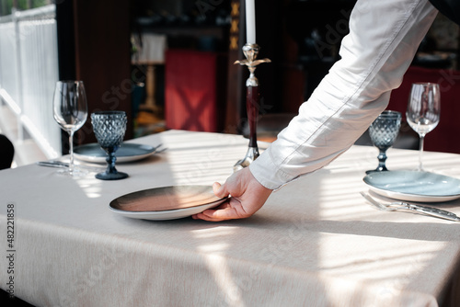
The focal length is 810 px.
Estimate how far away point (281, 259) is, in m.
1.485
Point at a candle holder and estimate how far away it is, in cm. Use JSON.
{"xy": [251, 103], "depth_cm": 200.1}
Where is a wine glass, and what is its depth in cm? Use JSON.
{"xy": [70, 114], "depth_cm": 203.7}
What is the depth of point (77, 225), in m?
1.631
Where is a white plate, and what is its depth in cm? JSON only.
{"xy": [166, 202], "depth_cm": 169.7}
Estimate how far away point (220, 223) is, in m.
1.653
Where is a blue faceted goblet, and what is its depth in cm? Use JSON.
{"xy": [109, 140], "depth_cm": 198.0}
